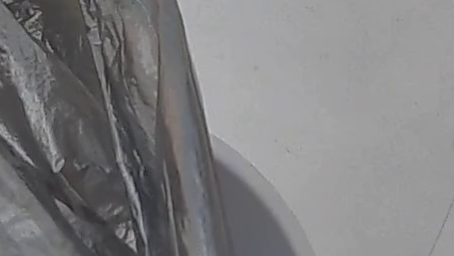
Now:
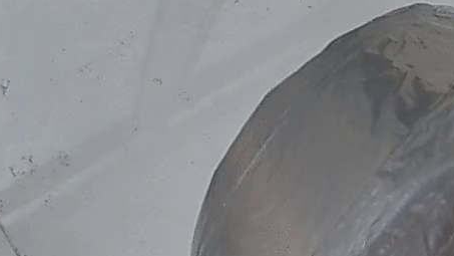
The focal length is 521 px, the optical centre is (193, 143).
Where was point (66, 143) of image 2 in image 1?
out of view
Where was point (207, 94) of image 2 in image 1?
out of view
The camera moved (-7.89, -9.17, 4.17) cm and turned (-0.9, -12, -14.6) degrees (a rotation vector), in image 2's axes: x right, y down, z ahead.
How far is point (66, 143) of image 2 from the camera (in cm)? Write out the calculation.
Match in image 1: out of view, so can't triangulate
Depth by eye ≈ 44.4 cm
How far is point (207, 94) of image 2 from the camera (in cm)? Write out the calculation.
Match in image 1: out of view, so can't triangulate
Depth by eye ≈ 48.3 cm
